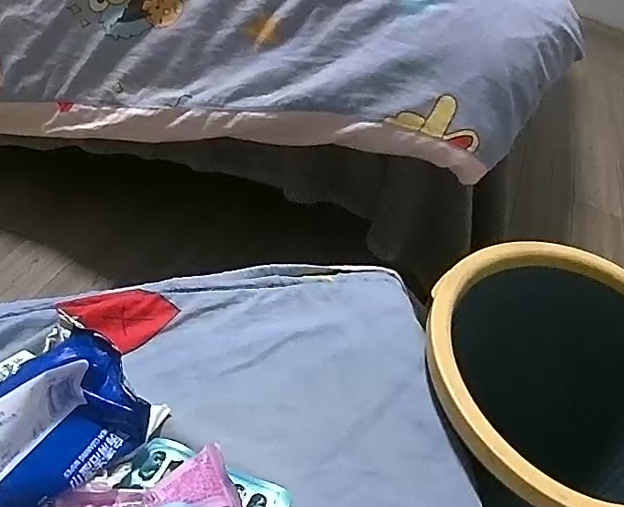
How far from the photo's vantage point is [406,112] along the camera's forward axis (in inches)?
18.24

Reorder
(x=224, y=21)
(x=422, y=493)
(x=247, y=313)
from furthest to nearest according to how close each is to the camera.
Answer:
(x=224, y=21) > (x=247, y=313) > (x=422, y=493)

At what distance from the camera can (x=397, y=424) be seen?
1.140 feet

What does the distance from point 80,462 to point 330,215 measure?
2.297 feet

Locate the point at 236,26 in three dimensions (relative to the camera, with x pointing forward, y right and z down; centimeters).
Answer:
(59.9, -7.5, -26.0)

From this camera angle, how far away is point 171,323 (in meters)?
0.401

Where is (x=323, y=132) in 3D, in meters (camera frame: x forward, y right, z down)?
(0.526, 0.013, -0.115)

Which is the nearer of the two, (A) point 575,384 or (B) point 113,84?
(A) point 575,384

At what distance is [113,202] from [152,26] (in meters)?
0.385

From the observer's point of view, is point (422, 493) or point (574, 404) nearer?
point (422, 493)

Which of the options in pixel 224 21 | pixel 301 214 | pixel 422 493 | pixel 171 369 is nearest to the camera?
pixel 422 493

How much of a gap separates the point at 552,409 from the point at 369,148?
0.319m

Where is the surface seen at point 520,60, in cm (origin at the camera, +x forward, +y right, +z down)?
(44.0, 17.8, -17.0)

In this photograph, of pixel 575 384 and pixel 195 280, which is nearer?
pixel 195 280

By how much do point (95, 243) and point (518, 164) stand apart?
2.860ft

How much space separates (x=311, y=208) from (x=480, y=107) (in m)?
0.527

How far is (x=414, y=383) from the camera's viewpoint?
0.371m

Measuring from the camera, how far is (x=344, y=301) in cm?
42.9

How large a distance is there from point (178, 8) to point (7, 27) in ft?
1.037

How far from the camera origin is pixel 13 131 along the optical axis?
80.8 cm

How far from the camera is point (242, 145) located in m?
0.690

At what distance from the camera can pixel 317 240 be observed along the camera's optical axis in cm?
87.8

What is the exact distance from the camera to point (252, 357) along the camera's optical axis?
0.386 metres
